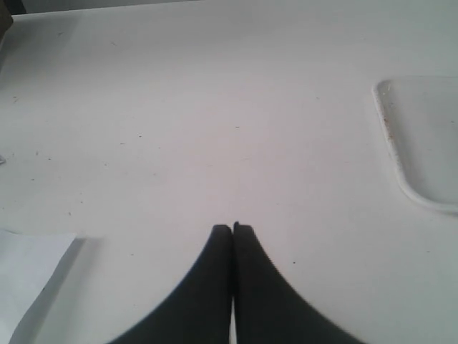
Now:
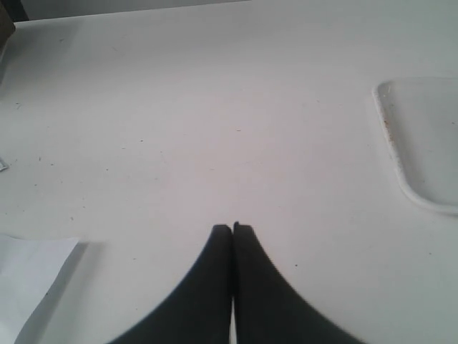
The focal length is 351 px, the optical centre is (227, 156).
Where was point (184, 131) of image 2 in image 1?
[183, 127]
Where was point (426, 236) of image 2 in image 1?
[424, 235]
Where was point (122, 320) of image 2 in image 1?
[119, 316]
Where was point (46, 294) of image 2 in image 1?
[43, 289]
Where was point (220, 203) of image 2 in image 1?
[218, 199]
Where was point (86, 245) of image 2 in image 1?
[83, 241]
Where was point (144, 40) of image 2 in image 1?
[144, 35]
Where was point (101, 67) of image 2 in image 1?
[100, 62]
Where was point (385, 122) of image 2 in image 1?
[385, 120]
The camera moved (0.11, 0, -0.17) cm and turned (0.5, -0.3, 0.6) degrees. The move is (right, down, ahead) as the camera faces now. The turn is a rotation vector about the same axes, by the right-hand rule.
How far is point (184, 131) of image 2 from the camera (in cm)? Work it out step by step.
Match in image 1: (183, 127)
Lens distortion: small
Without the rotation = (183, 127) rotated by (-0.5, 0.3, -0.6) degrees = (185, 131)
Parallax in x = 185 - 184 = 1 px, too small to triangulate
Estimated depth ≈ 38.0 cm
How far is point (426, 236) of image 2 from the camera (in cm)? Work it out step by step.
Match in image 1: (424, 235)
Lens distortion: small
Without the rotation = (424, 235) rotated by (-0.5, 0.3, -0.6) degrees = (428, 236)
Parallax in x = 428 - 426 = 2 px, too small to triangulate
Estimated depth ≈ 26.5 cm
